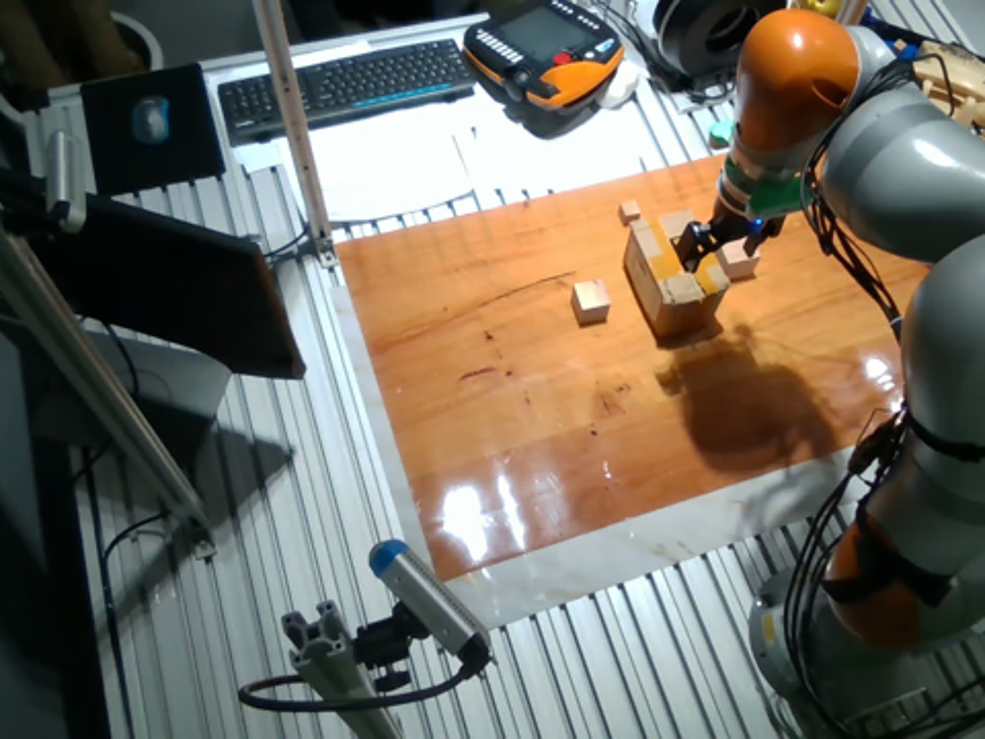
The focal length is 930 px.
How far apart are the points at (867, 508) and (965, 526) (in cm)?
10.9
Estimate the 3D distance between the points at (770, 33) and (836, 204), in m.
0.202
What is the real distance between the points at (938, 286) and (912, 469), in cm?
22.3
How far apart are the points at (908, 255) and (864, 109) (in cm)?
14.4
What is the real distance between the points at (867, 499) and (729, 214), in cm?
42.6
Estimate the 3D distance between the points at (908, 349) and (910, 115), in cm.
23.4
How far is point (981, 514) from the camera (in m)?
0.852
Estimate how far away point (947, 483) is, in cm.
84.8
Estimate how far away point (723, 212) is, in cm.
121.3
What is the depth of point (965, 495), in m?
0.844
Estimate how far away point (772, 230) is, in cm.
130.2
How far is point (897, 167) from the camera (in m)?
0.831
